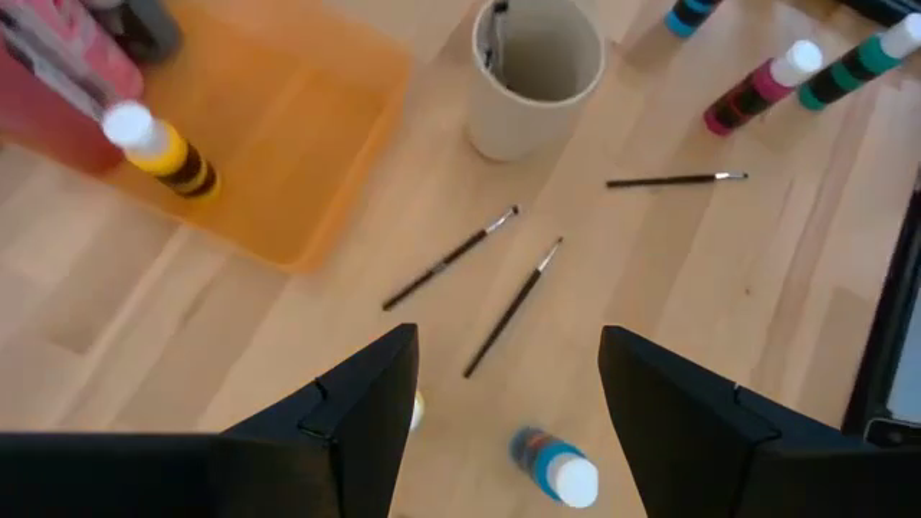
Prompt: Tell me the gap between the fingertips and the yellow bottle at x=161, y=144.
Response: Distance is 278 millimeters.

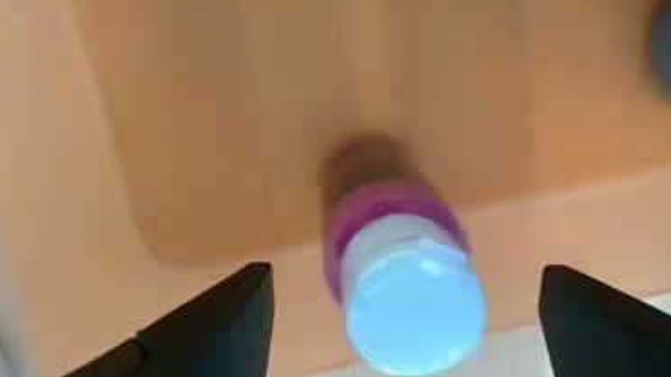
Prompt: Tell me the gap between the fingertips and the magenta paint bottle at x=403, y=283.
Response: Distance is 3 millimeters.

